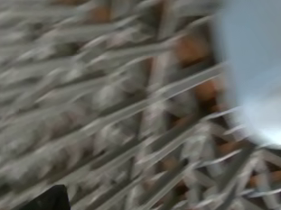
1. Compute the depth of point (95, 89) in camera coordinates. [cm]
roughly 32.5 cm
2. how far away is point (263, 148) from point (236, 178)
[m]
roughly 0.040 m
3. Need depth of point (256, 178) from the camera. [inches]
roughly 9.3 in
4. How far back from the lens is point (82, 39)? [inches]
roughly 12.2 in
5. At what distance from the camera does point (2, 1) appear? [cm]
roughly 35.2 cm
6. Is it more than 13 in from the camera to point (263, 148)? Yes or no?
no
